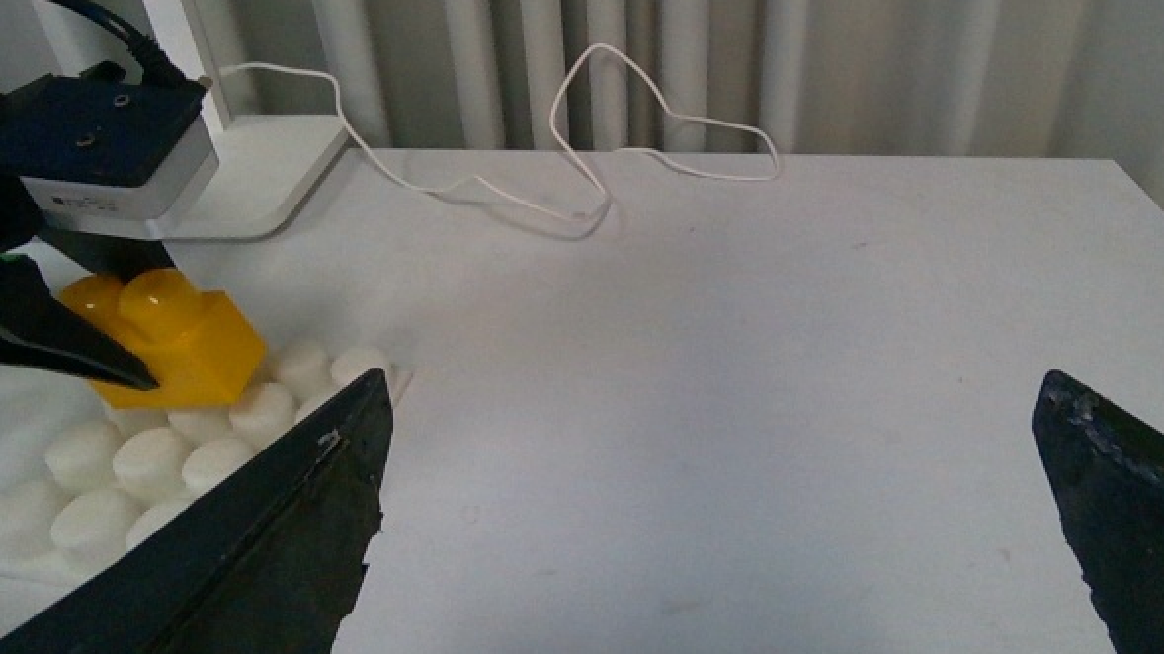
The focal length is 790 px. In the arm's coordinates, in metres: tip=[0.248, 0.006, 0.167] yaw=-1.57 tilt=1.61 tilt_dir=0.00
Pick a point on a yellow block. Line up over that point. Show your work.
Yellow block: at (190, 336)
Going straight down, the gripper lands: below the picture
Gap right in the picture ≈ -0.183 m
Gap up in the picture ≈ 0.165 m
Picture right, in the arm's axes = (cos(yaw), sin(yaw)) = (cos(-1.57), sin(-1.57)) = (0.001, -1.000)
Picture up, in the arm's axes = (-sin(yaw), cos(yaw)) = (1.000, 0.001)
Move = gap right × picture right + gap up × picture up = -0.183 × (0.001, -1.000) + 0.165 × (1.000, 0.001) = (0.165, 0.183) m
Target = tip + move = (0.248, 0.006) + (0.165, 0.183) = (0.413, 0.189) m
Length of the move = √(0.165² + 0.183²) = 0.246 m
Lined up before the move (within 0.02 m)? 0.246 ≥ 0.02, so no
